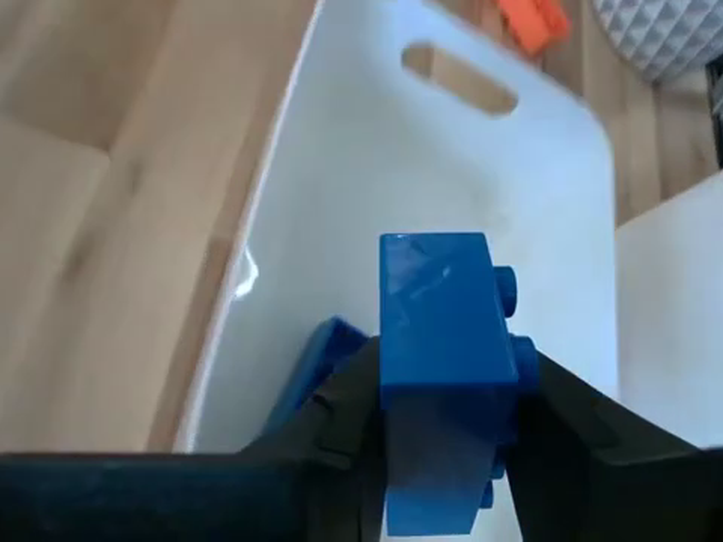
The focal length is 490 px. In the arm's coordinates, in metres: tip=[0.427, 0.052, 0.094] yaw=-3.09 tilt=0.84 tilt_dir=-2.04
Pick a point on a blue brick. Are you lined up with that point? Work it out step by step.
Blue brick: pixel (434, 354)
Where the gripper would land if lowered straight down: (297, 403)
Gap right in the image ≈ -0.020 m (as if seen from straight overhead; perspective puts the point's pixel right of the landing spot)
Gap up in the image ≈ -0.005 m (as if seen from straight overhead; perspective puts the point's pixel above the landing spot)
Image right, in the arm's axes = (cos(yaw), sin(yaw)) = (cos(-3.09), sin(-3.09)) = (-0.999, -0.052)
Image up, in the arm's axes = (-sin(yaw), cos(yaw)) = (0.052, -0.999)
Move = gap right * image right + gap up * image up = -0.020 * (-0.999, -0.052) + (-0.005) * (0.052, -0.999) = (0.020, 0.006) m
New position = tip + move = (0.427, 0.052) + (0.020, 0.006) = (0.447, 0.058) m
Distance to move = sqrt(0.020^2 + 0.006^2) = 0.021 m
Lined up (within 0.02 m)? 0.021 >= 0.02, so no
